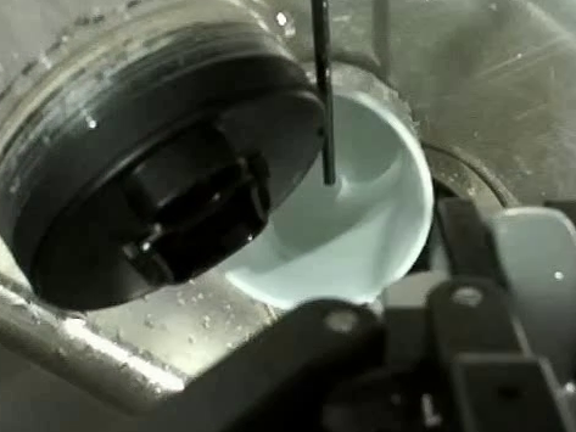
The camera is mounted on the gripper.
### Does the black lid located at [154, 188] have a width larger than 6 inches? Format: JSON
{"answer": false}

